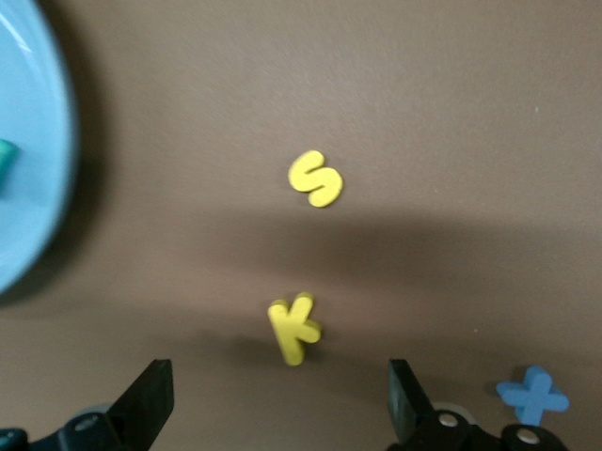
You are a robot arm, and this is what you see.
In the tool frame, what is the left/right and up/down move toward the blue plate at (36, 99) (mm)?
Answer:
Move the gripper 116 mm to the left and 123 mm up.
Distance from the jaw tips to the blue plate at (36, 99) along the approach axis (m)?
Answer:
0.017 m forward.
